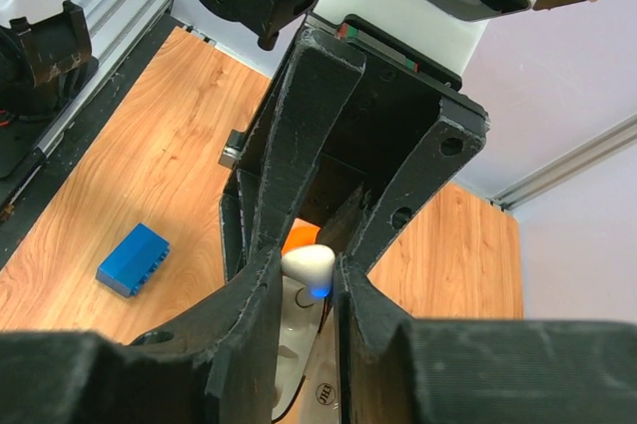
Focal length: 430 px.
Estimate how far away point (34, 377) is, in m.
0.032
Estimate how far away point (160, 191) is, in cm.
51.3
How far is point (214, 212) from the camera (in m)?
0.535
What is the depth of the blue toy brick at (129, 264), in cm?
41.8
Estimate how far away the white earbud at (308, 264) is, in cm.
14.6
